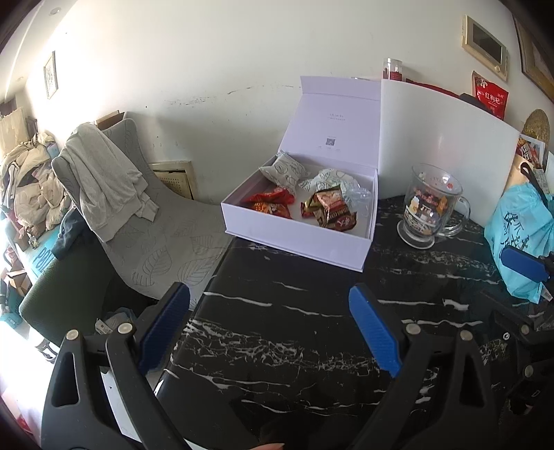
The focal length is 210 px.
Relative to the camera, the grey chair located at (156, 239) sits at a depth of 72.1 centimeters.
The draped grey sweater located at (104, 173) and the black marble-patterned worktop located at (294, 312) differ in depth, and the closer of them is the black marble-patterned worktop.
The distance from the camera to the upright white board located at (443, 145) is 31.0 centimeters.
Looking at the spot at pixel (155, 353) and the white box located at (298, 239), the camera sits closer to the spot at pixel (155, 353).
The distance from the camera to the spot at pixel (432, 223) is 24.9 centimeters.
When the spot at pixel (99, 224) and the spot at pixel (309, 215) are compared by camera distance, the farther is the spot at pixel (99, 224).
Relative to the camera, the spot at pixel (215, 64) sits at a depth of 58.1 centimeters.
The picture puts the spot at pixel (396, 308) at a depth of 22.0 centimeters.
